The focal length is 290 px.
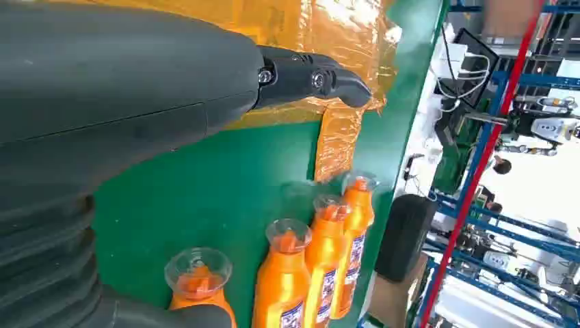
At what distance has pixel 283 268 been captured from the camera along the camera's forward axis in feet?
1.263

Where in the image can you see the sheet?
(321,41)

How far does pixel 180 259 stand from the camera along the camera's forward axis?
29.3cm

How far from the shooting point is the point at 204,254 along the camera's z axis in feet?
1.001

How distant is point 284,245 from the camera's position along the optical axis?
0.381m

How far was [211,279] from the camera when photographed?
285 mm
